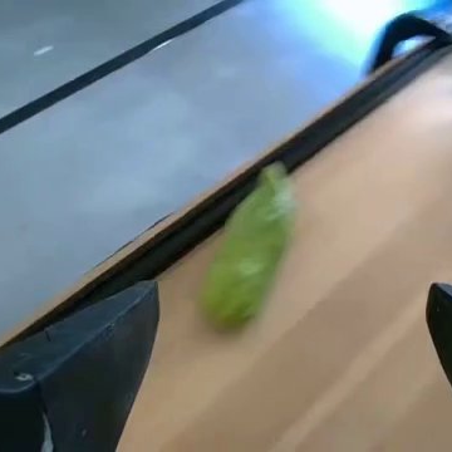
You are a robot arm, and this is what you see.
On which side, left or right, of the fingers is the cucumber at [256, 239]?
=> Going by the photo, left.
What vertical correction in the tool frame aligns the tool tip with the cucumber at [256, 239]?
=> You'd move 5cm down.
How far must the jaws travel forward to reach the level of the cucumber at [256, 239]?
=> Roughly 18cm.
